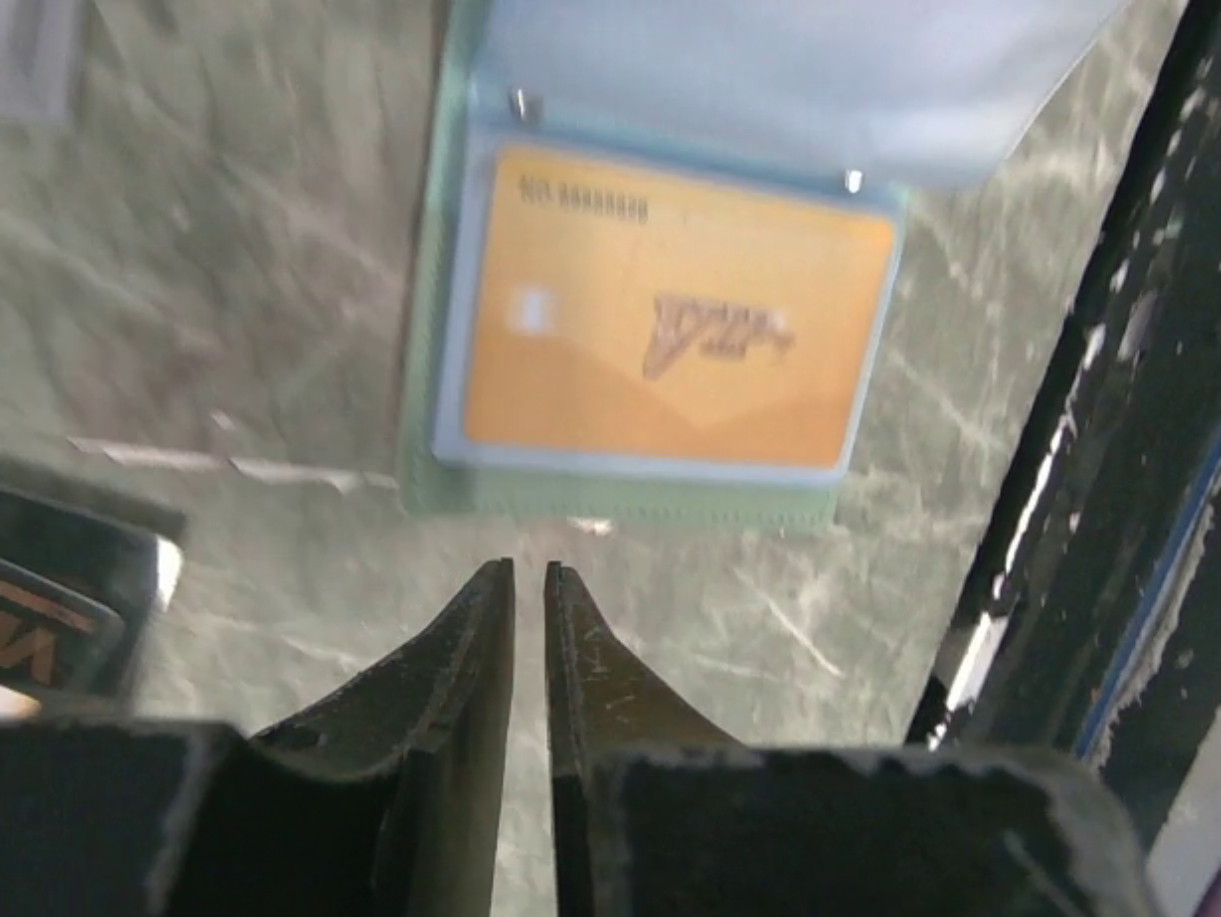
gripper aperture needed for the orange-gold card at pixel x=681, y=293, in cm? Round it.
Around 6 centimeters across.
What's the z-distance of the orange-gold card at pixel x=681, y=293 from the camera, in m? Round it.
The camera is 0.17 meters from the orange-gold card at pixel x=681, y=293.
